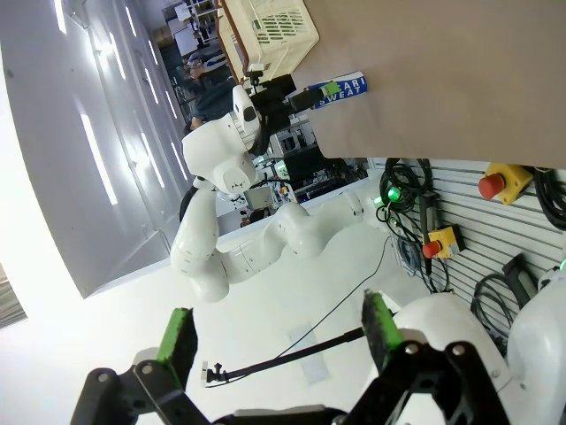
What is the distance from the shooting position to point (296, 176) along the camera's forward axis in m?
3.384

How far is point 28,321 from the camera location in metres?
1.997

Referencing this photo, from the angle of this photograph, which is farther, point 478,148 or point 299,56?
point 299,56

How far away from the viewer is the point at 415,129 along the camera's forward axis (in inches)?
21.30

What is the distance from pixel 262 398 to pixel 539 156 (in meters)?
2.568

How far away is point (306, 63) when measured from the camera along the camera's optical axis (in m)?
0.914

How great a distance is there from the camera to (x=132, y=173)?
4.071 metres

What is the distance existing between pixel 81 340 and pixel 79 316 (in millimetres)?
242

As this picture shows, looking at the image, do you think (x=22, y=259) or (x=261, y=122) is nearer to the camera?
(x=261, y=122)

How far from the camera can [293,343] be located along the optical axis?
6.942 feet

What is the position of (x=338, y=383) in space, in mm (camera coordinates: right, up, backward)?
(467, -1369, -2387)

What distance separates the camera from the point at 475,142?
397 mm

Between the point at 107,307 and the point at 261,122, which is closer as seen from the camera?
the point at 261,122

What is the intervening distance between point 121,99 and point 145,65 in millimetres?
1989

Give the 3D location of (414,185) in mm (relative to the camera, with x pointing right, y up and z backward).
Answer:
(384, 100, -869)

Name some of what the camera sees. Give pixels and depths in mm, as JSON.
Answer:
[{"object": "can", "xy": [340, 91], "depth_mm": 615}]

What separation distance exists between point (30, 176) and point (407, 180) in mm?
2444

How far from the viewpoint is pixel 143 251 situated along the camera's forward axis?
11.975 feet
